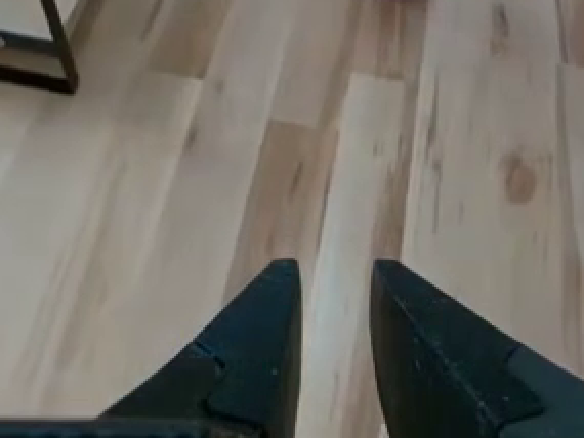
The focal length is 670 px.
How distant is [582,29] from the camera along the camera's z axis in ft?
1.495

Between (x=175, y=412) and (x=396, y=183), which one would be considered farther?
(x=396, y=183)

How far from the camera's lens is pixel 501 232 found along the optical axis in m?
0.374

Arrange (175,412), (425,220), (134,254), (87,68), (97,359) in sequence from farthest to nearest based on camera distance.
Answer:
(87,68) → (425,220) → (134,254) → (97,359) → (175,412)

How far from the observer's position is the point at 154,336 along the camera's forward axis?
0.330 m

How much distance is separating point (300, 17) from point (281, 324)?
38.7cm

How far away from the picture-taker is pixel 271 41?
42.5cm

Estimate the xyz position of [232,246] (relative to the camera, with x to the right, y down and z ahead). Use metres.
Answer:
(-0.032, 0.014, 0.356)

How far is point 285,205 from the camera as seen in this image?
0.370 metres

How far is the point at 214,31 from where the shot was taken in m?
0.426

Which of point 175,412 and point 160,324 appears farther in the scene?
point 160,324

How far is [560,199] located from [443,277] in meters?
0.091

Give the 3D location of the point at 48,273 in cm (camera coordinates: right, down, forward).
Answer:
(-12.5, 2.7, 33.9)

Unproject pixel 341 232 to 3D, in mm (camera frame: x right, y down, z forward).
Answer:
(27, 7, 366)

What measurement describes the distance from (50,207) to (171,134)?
80mm

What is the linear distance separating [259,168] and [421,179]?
0.094 m

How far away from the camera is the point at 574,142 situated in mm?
408

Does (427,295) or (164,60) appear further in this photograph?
(164,60)

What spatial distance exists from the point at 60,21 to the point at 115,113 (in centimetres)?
6.4

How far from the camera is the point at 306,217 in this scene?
14.50 inches

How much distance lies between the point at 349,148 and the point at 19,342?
20.6 cm

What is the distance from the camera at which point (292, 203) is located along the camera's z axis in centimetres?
37.2

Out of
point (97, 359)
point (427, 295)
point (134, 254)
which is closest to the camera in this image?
point (427, 295)
